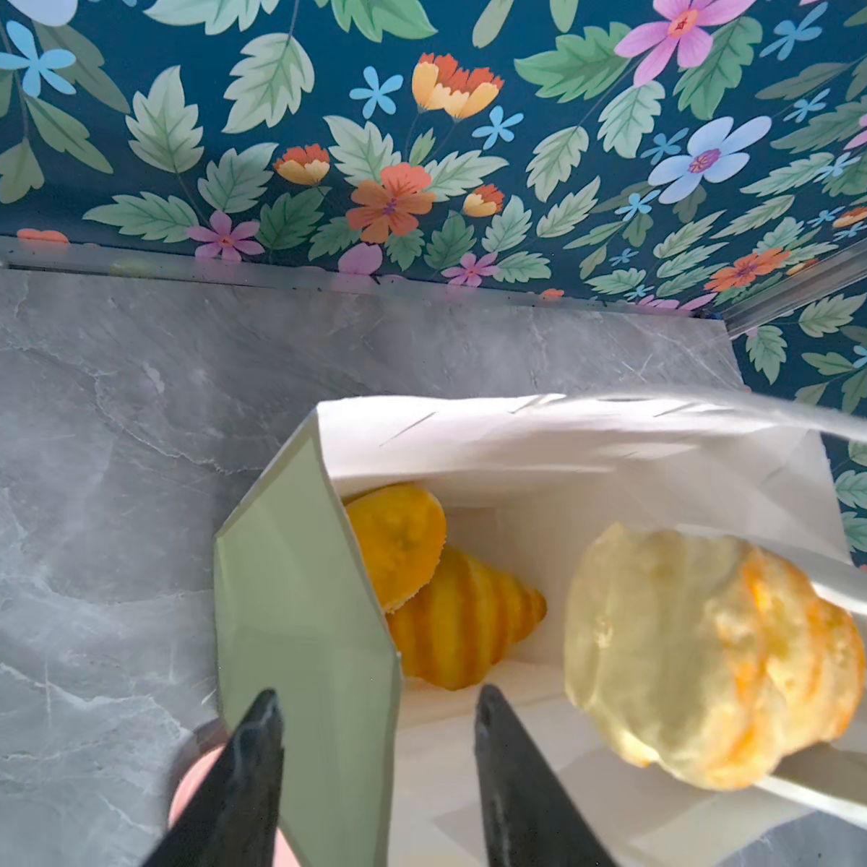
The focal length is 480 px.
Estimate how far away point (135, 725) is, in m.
0.31
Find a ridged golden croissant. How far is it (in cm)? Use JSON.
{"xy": [475, 609], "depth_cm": 28.9}
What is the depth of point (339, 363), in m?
0.43
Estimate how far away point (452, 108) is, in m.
0.33
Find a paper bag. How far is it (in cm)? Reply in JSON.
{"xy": [384, 808], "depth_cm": 9.9}
